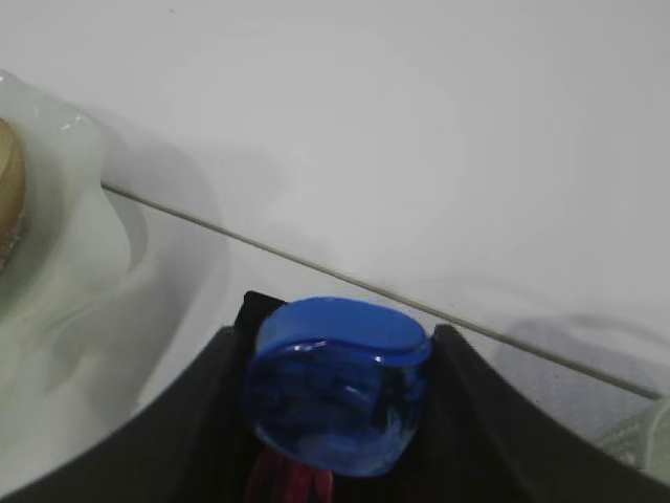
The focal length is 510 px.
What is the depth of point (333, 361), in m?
0.102
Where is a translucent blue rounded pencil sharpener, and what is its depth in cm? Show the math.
Position in the image: (337, 383)
Endpoints: (250, 362), (422, 405)
Size in pixels = √((422 − 250)² + (405 − 362)²) = 177 px
Actual size ≈ 3.7 cm
Distance = focal length × actual size / size in pixels = 510 × 3.7 / 177 = 10.7 cm
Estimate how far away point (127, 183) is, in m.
0.306
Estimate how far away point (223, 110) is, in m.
0.344
